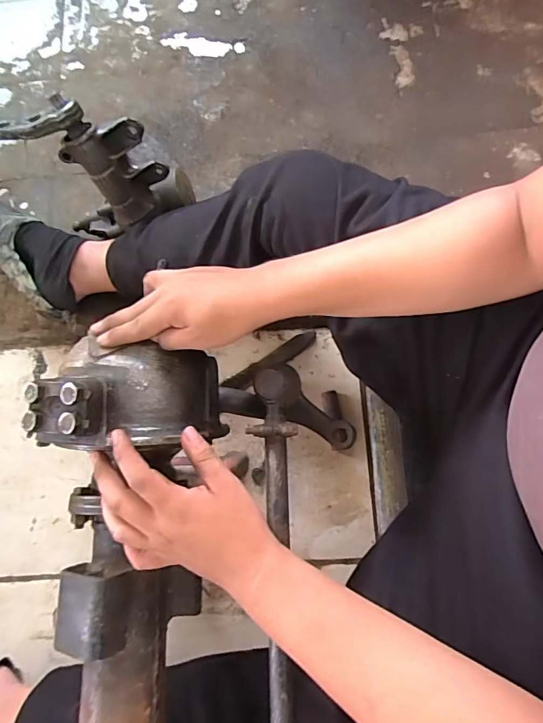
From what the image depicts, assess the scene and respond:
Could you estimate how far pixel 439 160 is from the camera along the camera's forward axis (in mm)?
832

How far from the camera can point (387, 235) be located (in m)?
0.394

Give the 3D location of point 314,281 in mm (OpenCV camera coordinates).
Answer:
(39, -74, 380)

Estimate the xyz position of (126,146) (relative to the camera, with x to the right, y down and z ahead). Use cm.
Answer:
(-21.6, -32.2, 61.2)

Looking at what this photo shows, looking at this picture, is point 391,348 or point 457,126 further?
point 457,126

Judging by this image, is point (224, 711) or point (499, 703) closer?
point (499, 703)

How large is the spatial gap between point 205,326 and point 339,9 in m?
0.924

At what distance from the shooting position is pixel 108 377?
0.401 metres

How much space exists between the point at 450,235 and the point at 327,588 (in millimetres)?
319

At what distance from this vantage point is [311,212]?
19.49 inches

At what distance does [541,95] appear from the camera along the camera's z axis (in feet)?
2.716

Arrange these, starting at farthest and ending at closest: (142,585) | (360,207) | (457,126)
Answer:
(457,126) → (360,207) → (142,585)

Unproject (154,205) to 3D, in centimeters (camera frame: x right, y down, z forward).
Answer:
(-19.4, -26.2, 69.2)

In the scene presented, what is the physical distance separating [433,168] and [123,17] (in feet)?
2.481

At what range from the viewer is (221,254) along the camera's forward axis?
22.92 inches

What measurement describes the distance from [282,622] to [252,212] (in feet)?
1.452

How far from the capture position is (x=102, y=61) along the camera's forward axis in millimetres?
875

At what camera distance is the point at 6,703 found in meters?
0.589

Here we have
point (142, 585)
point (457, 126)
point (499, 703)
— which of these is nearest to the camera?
point (499, 703)

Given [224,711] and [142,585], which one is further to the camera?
[224,711]

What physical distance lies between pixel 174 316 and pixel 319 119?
0.684 m

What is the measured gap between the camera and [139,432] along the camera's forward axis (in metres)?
0.396

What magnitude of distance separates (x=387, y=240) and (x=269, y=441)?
225 mm
